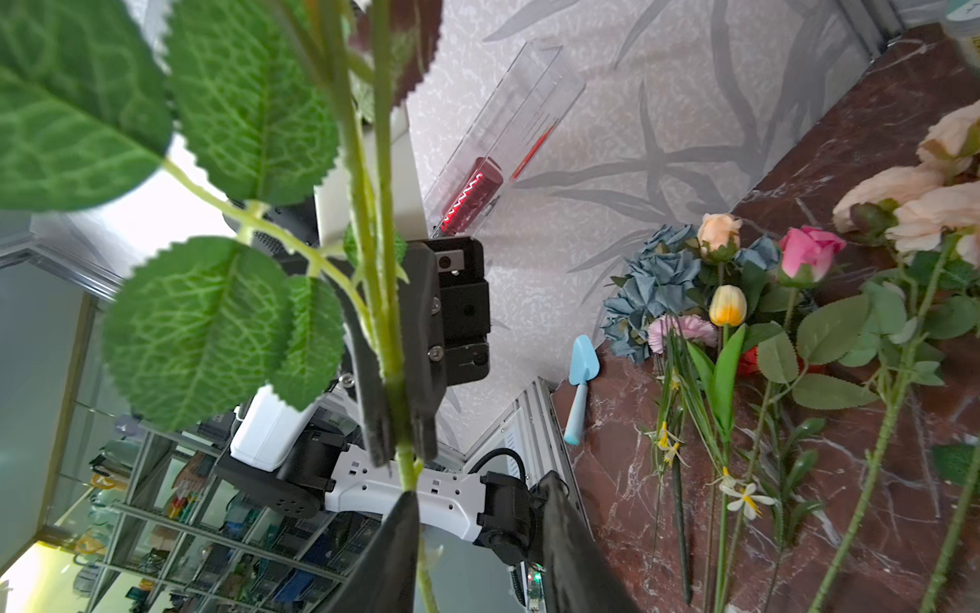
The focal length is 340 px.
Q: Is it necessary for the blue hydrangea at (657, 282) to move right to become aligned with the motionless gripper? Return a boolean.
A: false
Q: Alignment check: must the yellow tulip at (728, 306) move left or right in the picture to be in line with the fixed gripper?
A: left
